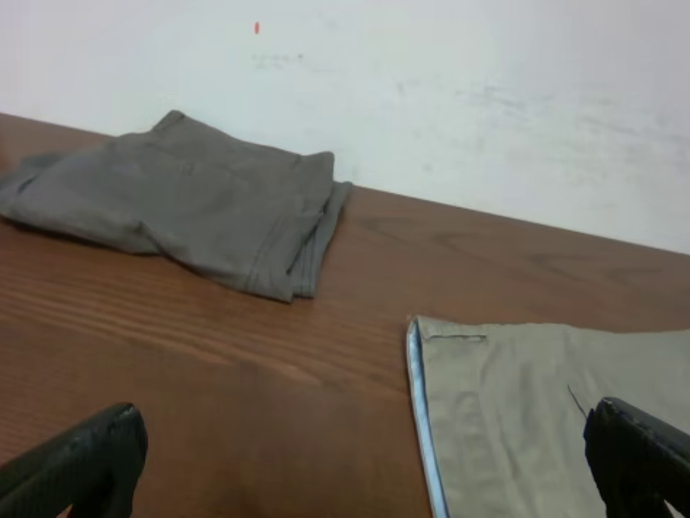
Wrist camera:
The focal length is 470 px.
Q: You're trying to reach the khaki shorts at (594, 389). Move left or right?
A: right
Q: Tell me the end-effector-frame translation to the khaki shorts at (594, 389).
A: right by 17.5 cm, down by 17.5 cm, forward by 20.8 cm
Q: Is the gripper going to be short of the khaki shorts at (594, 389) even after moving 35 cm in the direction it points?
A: no
